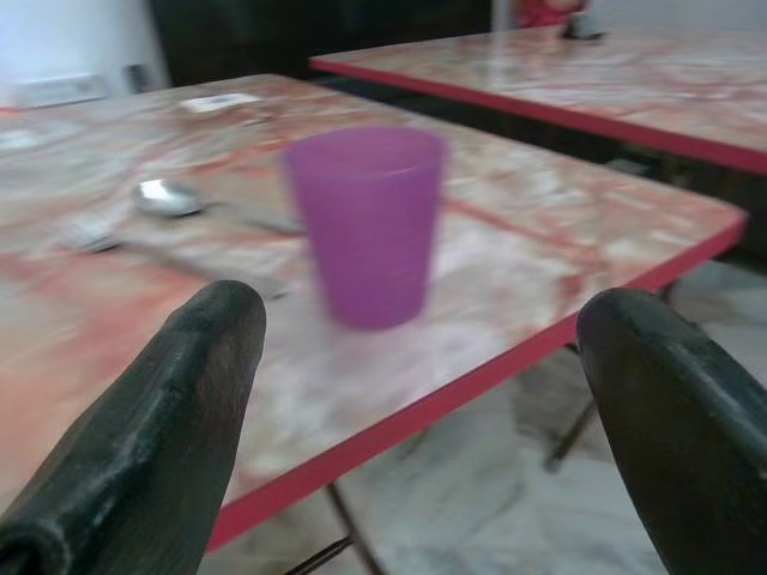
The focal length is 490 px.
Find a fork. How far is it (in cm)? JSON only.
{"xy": [96, 231], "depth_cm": 34.2}
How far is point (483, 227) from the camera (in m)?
0.318
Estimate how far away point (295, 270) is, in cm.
28.2
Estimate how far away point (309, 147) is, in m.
0.223
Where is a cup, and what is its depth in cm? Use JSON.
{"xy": [366, 221], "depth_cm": 19.3}
